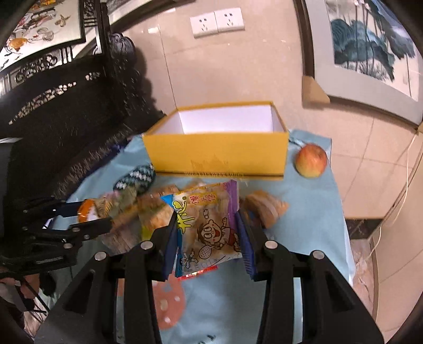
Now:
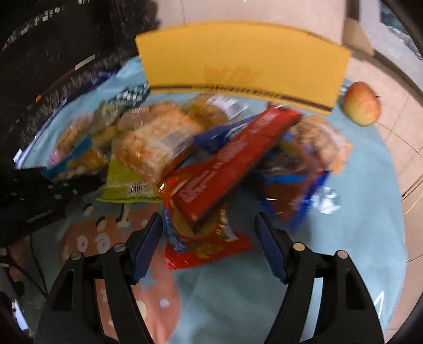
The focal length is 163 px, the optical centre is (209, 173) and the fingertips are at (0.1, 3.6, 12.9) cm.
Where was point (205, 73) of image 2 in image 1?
[192, 165]
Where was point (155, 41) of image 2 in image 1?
[157, 142]
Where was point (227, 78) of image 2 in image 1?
[206, 167]
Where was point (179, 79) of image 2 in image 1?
[175, 168]
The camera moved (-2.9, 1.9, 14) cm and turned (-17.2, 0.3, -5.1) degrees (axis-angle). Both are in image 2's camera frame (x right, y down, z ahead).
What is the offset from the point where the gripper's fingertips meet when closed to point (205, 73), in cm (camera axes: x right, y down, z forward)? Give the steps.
Match in image 1: (192, 165)
Lens distortion: too large to triangulate
Depth ≈ 21.7 cm
Right of the camera ≈ -0.6 cm
Down from the camera ≈ -15.2 cm
Offset = (right, down, depth) - fingertips = (-0.6, -15.2, 21.7) - (0.1, 3.6, 12.9) = (-0.7, -18.8, 8.8) cm
Is that point where the fingertips would close? no
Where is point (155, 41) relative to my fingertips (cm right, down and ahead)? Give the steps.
Match in image 1: (157, 142)
Lens distortion: too large to triangulate
Depth ≈ 18.0 cm
Right of the camera ≈ -8.3 cm
Down from the camera ≈ -20.4 cm
Offset = (right, down, depth) - fingertips = (-8.3, -20.4, 18.0) - (0.1, 3.6, 12.9) = (-8.4, -24.0, 5.1) cm
Is that point where the fingertips would close? no
